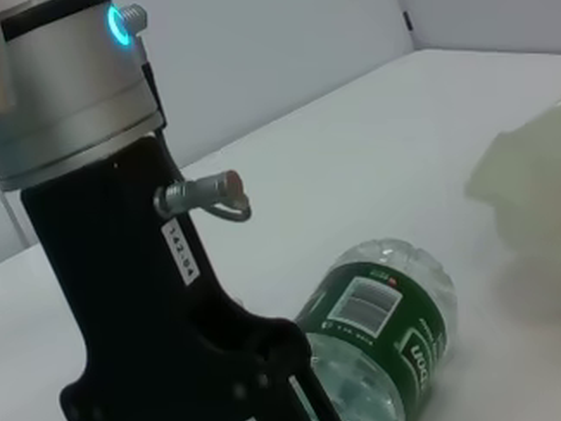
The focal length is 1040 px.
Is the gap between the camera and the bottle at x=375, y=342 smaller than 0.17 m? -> no
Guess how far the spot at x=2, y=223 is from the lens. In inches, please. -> ~34.0 in
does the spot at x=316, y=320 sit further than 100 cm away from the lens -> no
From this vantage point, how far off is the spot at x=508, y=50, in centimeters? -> ~86.8 cm
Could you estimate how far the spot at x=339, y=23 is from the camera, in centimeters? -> ~94.6 cm
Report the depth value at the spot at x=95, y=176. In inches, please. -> ~12.2 in
